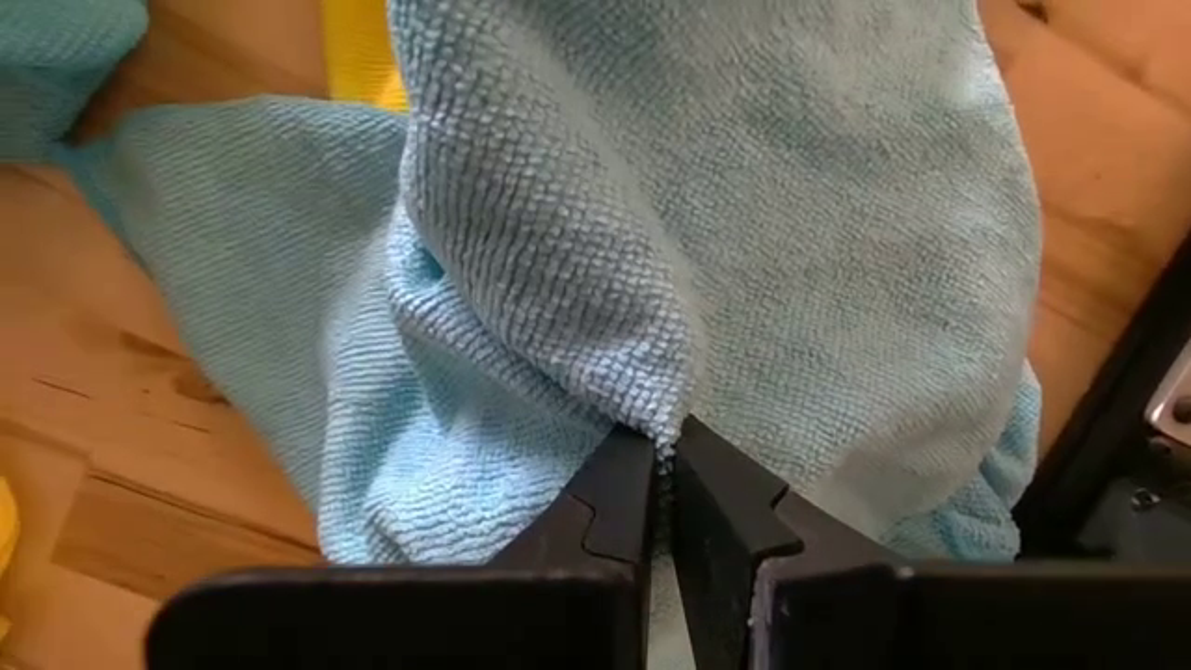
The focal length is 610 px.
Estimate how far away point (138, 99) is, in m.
0.179
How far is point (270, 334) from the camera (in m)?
0.182
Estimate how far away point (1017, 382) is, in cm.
15.7
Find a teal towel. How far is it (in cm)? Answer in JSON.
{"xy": [747, 242], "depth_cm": 12.7}
